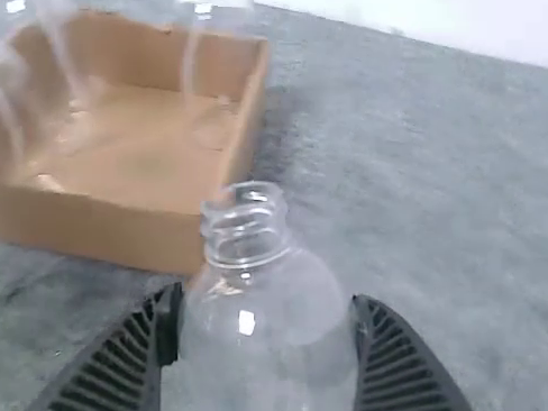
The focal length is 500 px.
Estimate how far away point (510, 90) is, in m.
0.388
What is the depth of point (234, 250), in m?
0.125
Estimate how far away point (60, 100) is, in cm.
31.7
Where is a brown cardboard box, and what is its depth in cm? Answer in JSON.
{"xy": [120, 190], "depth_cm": 29.3}
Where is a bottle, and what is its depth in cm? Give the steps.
Location: (267, 349)
Opposite edges: (180, 324), (350, 328)
Size in pixels = √((350 - 180)² + (328 - 324)²) = 170 px
Actual size ≈ 4.1 cm
Distance = focal length · actual size / size in pixels = 500 · 4.1 / 170 = 12.1 cm
